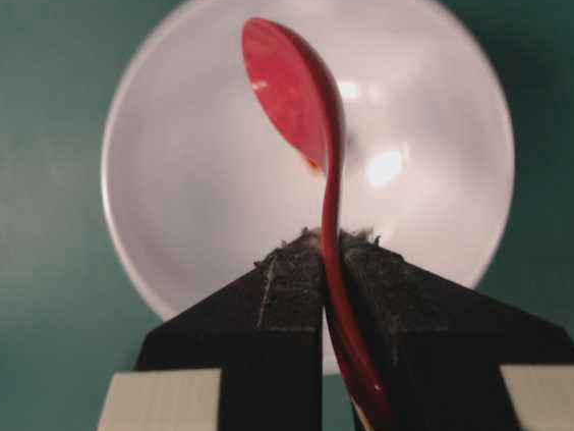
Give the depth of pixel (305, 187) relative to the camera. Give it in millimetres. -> roughly 299 millimetres
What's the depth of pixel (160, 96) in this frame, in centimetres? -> roughly 27.6 centimetres
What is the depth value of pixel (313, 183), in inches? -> roughly 11.7 inches
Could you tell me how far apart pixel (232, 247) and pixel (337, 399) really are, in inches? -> roughly 3.4 inches
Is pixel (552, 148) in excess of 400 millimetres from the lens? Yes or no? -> no
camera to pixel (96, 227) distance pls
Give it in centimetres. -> roughly 33.3 centimetres
